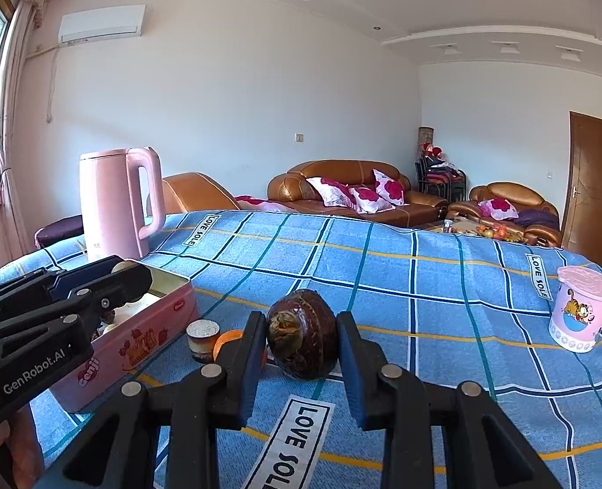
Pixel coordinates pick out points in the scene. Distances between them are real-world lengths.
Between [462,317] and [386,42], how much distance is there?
4.283 meters

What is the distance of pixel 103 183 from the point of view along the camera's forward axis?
375 millimetres

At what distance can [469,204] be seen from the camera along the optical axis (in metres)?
2.878

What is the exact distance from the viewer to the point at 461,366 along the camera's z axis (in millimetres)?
205

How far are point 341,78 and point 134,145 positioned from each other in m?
2.466

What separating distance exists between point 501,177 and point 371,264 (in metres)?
3.991

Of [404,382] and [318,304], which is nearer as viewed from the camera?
[404,382]

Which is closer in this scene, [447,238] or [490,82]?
[447,238]

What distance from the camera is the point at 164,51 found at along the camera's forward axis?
172.7 centimetres

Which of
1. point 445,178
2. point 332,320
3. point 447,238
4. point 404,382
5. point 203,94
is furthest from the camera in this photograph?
point 445,178

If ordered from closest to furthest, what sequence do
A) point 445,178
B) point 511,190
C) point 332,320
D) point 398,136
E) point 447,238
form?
point 332,320 → point 447,238 → point 511,190 → point 445,178 → point 398,136

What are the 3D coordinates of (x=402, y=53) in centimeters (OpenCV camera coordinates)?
(165.1, -309.2, 335.2)

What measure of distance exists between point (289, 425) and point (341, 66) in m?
3.604

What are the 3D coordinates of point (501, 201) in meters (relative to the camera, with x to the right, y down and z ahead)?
(2.482, -0.544, 2.641)

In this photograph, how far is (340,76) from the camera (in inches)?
112.70

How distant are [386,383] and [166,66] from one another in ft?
8.715

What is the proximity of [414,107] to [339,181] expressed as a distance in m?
2.385

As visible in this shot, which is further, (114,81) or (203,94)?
(203,94)

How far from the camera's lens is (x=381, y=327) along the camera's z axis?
0.909 feet

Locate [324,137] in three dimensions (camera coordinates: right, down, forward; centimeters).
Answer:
(27.7, -124.5, 295.8)

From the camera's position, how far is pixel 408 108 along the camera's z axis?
3701 millimetres

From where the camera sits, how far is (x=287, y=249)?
0.434 m

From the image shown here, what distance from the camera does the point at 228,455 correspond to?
0.439ft
